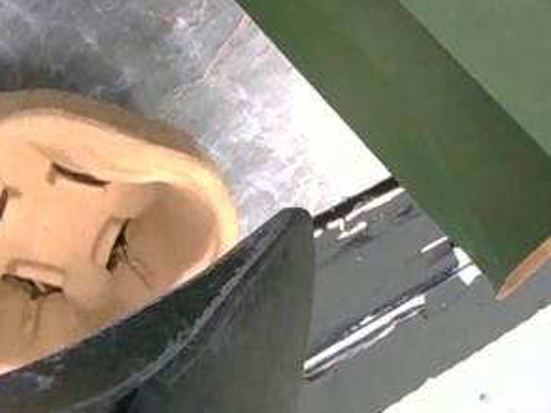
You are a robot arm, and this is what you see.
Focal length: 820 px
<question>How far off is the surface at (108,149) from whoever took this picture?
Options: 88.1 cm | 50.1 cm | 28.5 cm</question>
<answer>28.5 cm</answer>
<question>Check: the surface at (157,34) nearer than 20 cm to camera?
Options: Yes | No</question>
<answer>No</answer>
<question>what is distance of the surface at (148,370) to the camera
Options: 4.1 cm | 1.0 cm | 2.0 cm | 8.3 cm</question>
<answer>8.3 cm</answer>
